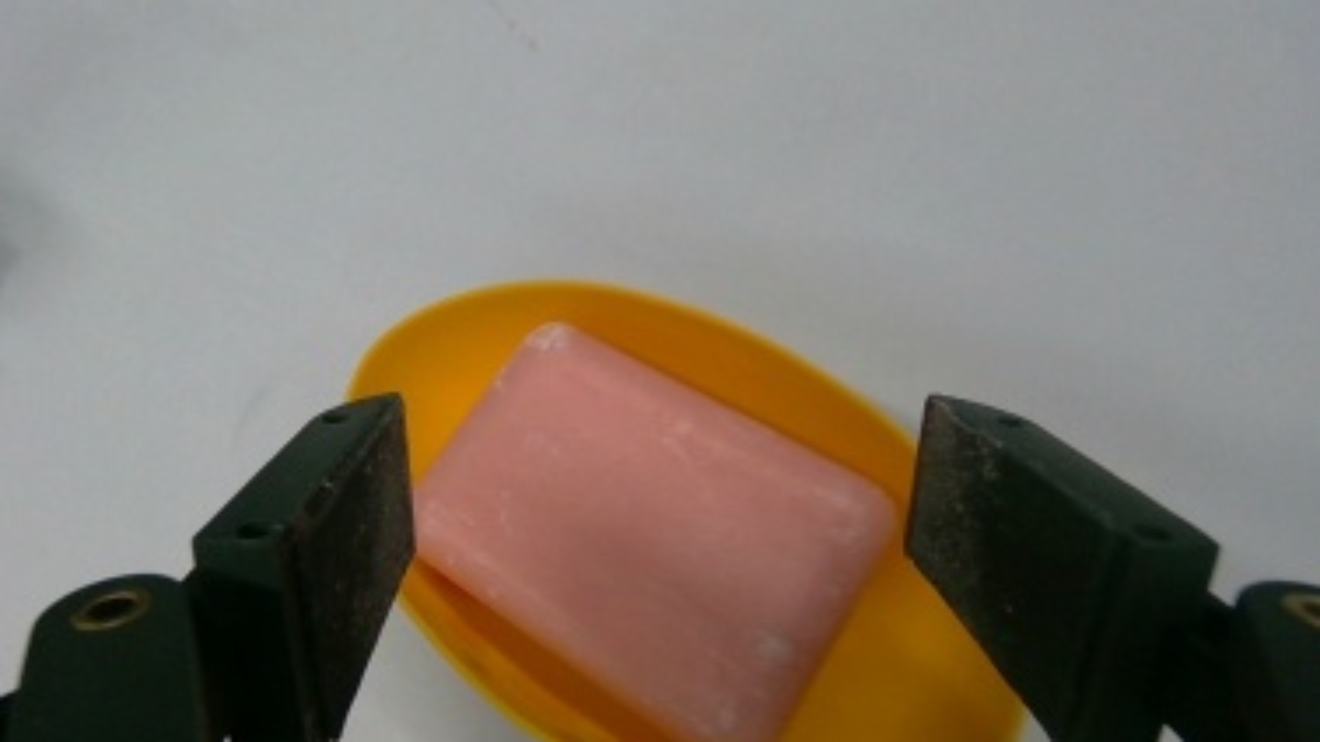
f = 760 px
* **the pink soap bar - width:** 49 millimetres
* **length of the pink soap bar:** 72 millimetres
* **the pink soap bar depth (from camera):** 125 millimetres
